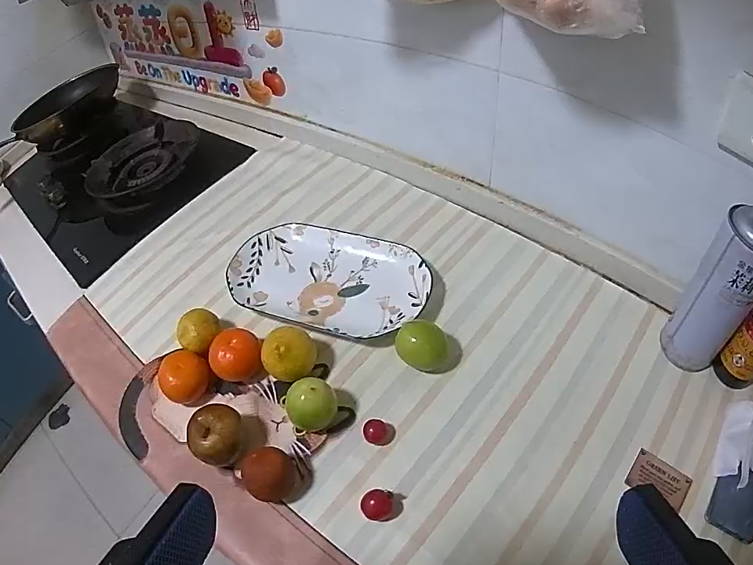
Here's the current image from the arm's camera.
Suppose a gap were cut just big enough for the oval patterned plate near (316, 278) to drop through. Could the lemon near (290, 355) be dropped through it? yes
If the picture were reflected across its vertical centre line, is the lemon then to the right or left of the green fruit near (420, 344)? right
If you extend the line from the green fruit near (420, 344) through the lemon beyond the lemon, does it keep heading right or left horizontally? left
If the arm's fingers were set just wide enough for the oval patterned plate near (316, 278), would they be too wide for the lemon? yes
